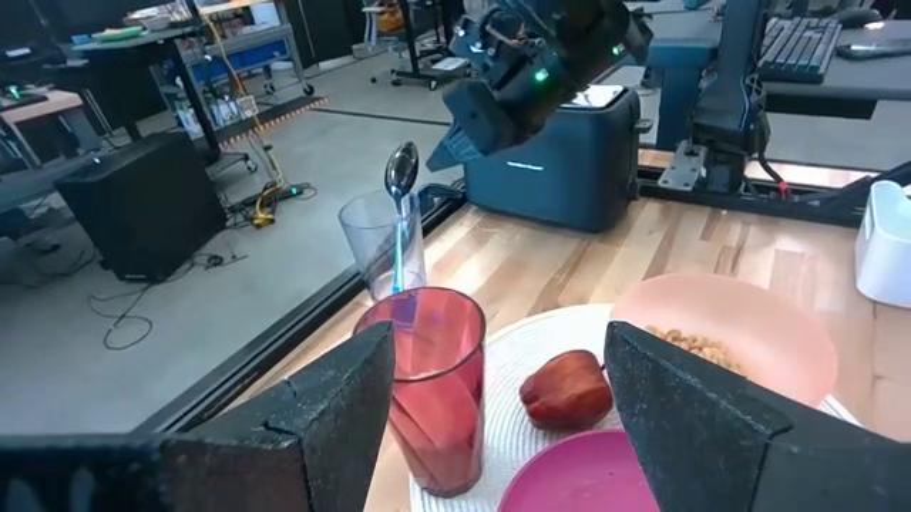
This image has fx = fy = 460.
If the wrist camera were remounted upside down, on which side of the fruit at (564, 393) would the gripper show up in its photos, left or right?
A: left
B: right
B: right
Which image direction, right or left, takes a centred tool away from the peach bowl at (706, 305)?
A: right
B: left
B: left
